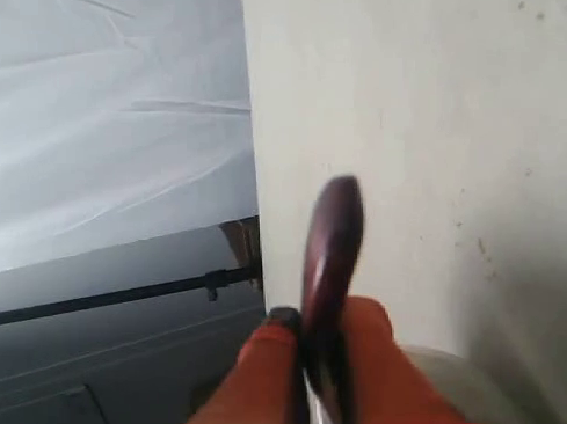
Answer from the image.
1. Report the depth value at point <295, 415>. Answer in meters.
approx. 0.077 m
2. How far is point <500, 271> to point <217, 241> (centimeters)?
approx. 98.6 cm
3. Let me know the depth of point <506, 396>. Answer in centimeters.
approx. 19.5 cm
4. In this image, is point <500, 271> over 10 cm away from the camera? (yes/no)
yes
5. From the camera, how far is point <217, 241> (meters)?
approx. 1.144 m
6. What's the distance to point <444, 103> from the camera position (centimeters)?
approx. 19.0 cm
